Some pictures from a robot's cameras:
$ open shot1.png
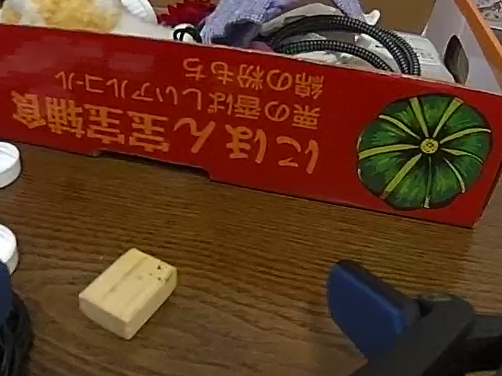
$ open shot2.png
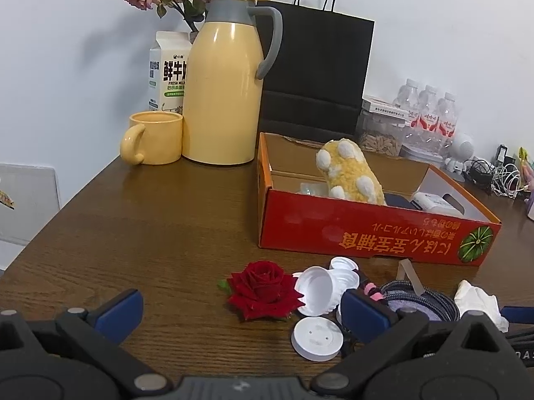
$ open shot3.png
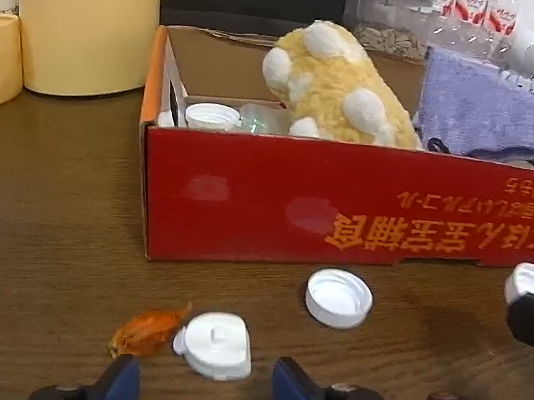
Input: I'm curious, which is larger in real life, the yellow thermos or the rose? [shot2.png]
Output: the yellow thermos
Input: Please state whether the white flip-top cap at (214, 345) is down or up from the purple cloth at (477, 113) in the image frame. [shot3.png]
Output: down
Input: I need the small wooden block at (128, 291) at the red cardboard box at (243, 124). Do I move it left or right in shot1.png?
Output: right
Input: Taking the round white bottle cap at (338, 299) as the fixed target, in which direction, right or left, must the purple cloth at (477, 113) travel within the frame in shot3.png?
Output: left
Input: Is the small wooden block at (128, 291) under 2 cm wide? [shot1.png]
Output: no
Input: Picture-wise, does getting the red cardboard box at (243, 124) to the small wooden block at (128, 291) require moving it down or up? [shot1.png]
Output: down
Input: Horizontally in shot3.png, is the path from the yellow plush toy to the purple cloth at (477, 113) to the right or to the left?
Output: right
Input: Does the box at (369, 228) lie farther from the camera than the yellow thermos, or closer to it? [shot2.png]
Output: closer
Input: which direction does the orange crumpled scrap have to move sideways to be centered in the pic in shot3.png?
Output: right
